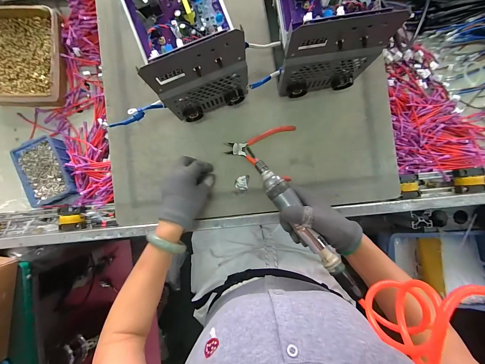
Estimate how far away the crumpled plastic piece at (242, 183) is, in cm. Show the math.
Opposite edges: (243, 175), (243, 191)
Real size ≈ 3.3 cm
Size in pixels = 191 − 175 = 16 px
Focal length ≈ 230 px
Depth = focal length × real size ÷ size in pixels = 230 × 3.3 ÷ 16 = 47.4 cm
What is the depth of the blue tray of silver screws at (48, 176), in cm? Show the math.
Opposite edges: (32, 139), (57, 202)
Real size ≈ 16.0 cm
Size in pixels = √((57 − 32)² + (202 − 139)²) = 68 px
Depth = focal length × real size ÷ size in pixels = 230 × 16.0 ÷ 68 = 54.1 cm
